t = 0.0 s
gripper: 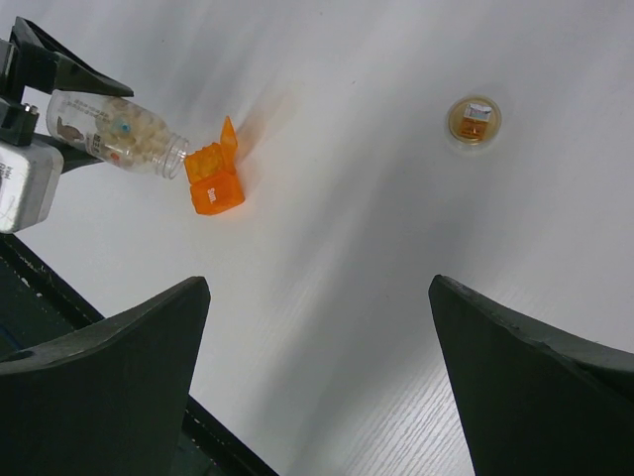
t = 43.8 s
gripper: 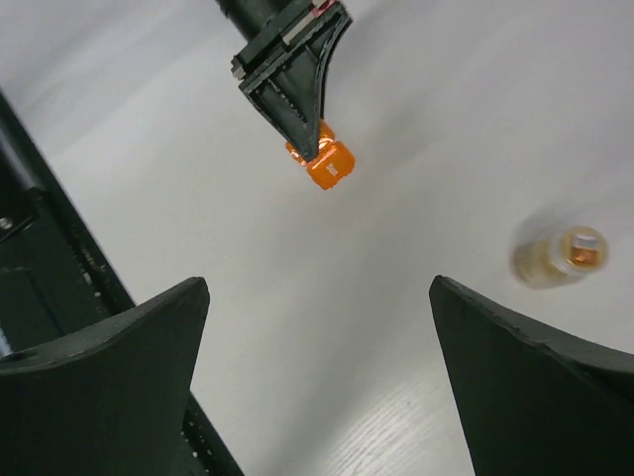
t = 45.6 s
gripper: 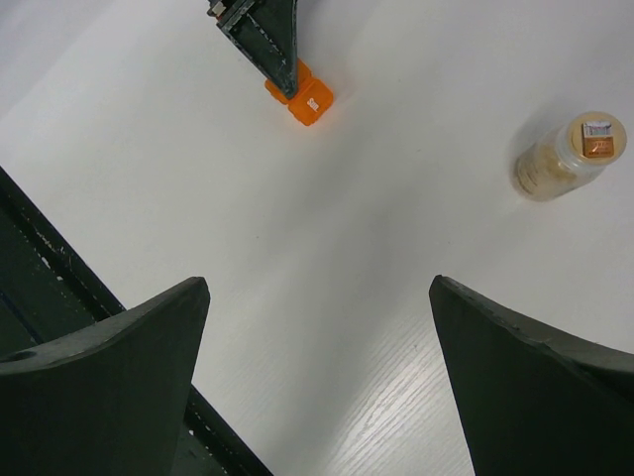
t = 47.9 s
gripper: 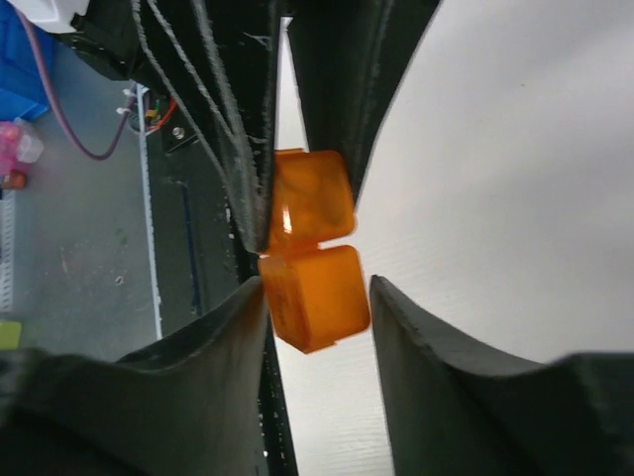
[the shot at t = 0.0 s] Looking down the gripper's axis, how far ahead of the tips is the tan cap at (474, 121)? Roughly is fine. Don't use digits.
Seventeen centimetres
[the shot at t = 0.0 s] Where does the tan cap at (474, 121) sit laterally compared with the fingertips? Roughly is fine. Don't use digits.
Twelve centimetres right
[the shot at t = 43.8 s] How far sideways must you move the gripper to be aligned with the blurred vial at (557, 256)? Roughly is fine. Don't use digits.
Twenty centimetres right
